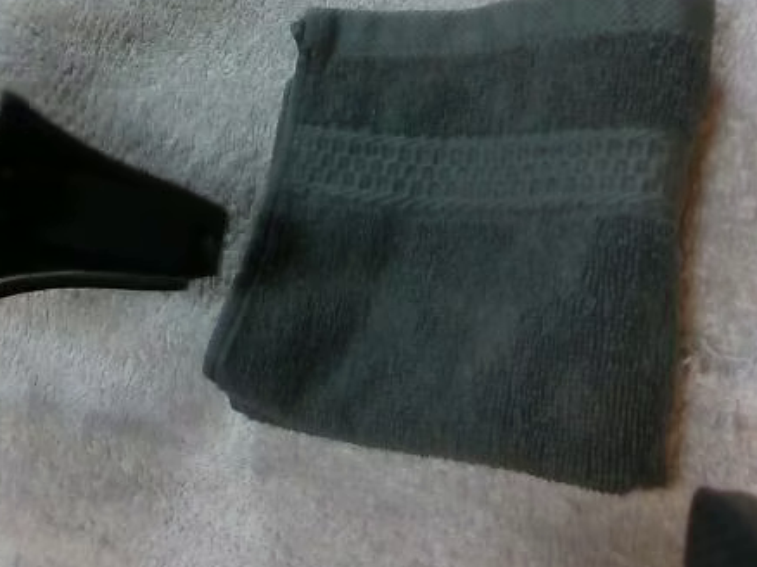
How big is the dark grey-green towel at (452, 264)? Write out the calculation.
Actual size ≈ 16.1 cm
Edges: (432, 454), (480, 9)
Size in the image = sqrt((480 - 432)^2 + (454 - 9)^2) = 448 px
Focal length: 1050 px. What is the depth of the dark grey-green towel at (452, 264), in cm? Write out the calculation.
Depth = focal length * actual size / size in the image = 1050 * 16.1 / 448 = 37.7 cm
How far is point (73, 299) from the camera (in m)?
0.44
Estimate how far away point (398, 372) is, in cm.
36.4
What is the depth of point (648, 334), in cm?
32.2
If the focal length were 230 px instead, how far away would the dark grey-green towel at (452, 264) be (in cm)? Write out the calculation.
Depth = focal length * actual size / size in the image = 230 * 16.1 / 448 = 8.3 cm
